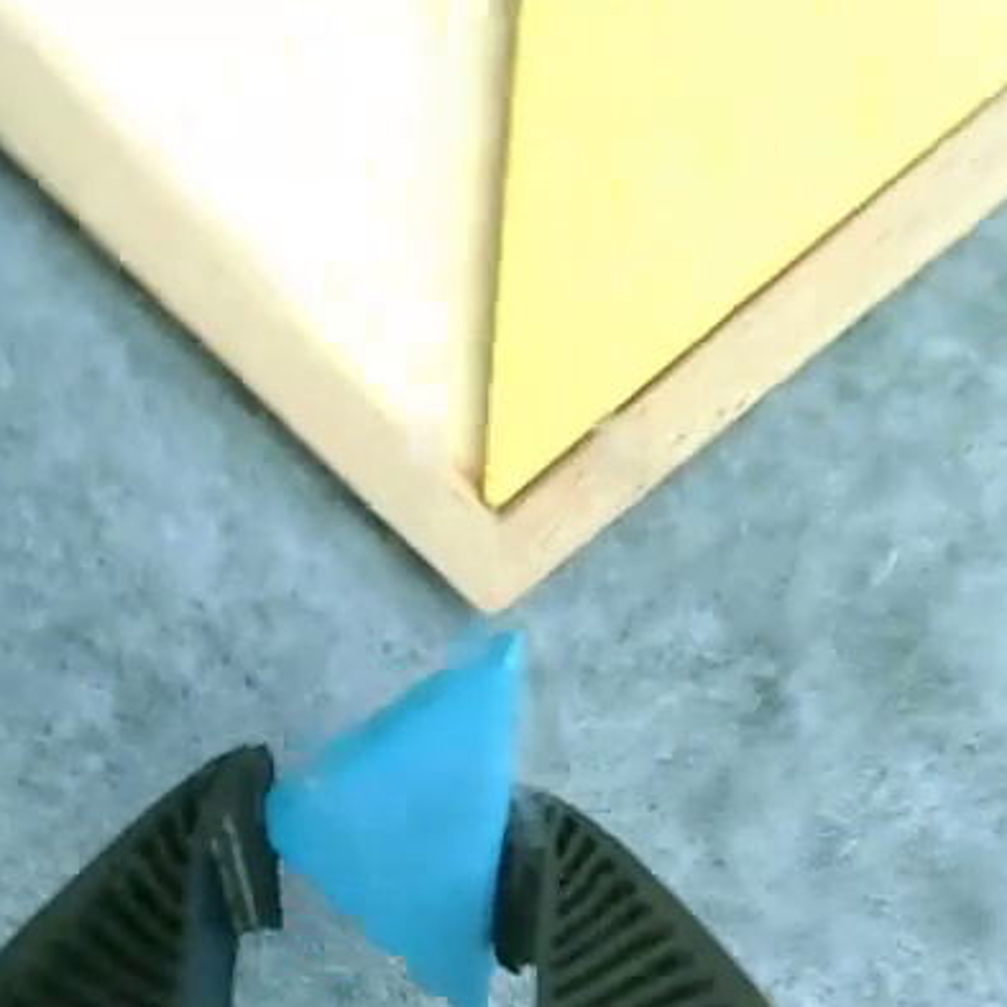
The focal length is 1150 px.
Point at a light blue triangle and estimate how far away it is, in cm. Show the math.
Location: (392, 819)
Edge pixels: (268, 803), (505, 829)
Size in the image = √((505 - 268)² + (829 - 803)²) = 238 px
Real size ≈ 2.4 cm
Depth = focal length × real size / size in the image = 1150 × 2.4 / 238 = 11.6 cm
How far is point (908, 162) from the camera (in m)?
0.12
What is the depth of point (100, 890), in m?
0.10
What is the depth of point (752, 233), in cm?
12.0
